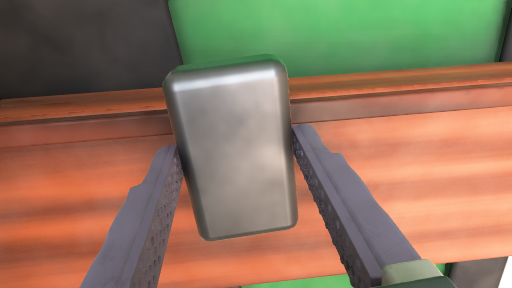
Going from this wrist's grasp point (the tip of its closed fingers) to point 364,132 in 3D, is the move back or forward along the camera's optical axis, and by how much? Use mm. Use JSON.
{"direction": "forward", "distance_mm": 40}

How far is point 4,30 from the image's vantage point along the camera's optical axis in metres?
0.212

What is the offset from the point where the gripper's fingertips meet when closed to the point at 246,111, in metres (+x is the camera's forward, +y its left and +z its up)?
(-0.020, -0.006, 0.018)

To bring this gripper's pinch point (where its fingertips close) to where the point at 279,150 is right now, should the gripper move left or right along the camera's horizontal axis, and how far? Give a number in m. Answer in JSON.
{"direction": "right", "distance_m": 0.022}

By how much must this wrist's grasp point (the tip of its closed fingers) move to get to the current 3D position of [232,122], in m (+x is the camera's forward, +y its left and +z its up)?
(-0.018, 0.001, 0.013)

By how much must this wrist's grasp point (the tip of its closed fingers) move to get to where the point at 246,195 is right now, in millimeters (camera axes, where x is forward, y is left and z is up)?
(0, -5, -25)

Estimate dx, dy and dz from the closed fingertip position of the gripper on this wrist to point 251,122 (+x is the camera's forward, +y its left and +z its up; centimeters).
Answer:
(-1.7, -0.8, 1.3)

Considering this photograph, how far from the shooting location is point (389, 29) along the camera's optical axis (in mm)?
249

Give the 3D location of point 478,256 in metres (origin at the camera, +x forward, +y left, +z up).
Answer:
(0.266, -0.188, -0.095)

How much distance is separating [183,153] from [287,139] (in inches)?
2.05

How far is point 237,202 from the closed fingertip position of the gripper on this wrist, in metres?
0.029

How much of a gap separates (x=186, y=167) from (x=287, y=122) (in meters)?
0.055

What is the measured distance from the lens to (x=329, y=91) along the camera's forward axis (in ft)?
0.648

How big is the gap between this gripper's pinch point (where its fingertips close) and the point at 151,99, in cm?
7.3

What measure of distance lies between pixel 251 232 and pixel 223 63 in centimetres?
9.4

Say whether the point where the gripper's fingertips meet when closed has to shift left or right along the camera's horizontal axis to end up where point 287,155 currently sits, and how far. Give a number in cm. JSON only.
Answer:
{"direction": "right", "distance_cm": 2.6}

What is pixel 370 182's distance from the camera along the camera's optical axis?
225 millimetres

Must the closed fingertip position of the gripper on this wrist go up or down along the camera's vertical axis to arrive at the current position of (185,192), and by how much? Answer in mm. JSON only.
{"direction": "down", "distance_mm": 30}

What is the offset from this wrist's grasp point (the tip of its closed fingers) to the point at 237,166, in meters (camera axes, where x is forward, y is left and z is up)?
(-0.008, -0.001, -0.009)

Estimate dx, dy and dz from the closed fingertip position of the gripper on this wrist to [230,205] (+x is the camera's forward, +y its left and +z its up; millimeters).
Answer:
(1, 4, -30)
